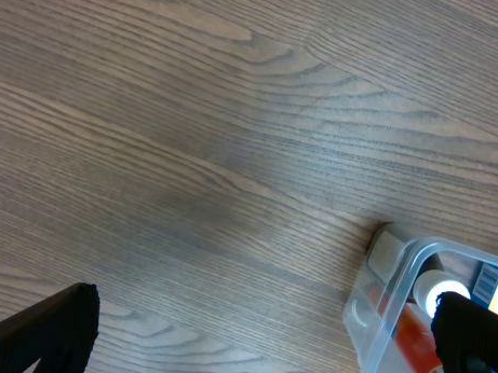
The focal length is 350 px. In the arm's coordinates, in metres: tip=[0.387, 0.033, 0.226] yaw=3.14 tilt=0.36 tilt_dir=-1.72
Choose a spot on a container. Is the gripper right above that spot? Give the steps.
Container: at (401, 249)
Where the gripper would land: (251, 191)
Gap right in the image ≈ 0.112 m
Gap up in the image ≈ -0.035 m
Image right, in the arm's axes = (cos(yaw), sin(yaw)) = (cos(3.14), sin(3.14)) = (-1.000, 0.002)
Image up, in the arm's axes = (-sin(yaw), cos(yaw)) = (-0.002, -1.000)
Move = gap right × image right + gap up × image up = 0.112 × (-1.000, 0.002) + (-0.035) × (-0.002, -1.000) = (-0.112, 0.035) m
Target = tip + move = (0.387, 0.033) + (-0.112, 0.035) = (0.275, 0.068) m
Length of the move = √((-0.112)² + 0.035²) = 0.117 m
Lined up (within 0.02 m)? 0.117 ≥ 0.02, so no
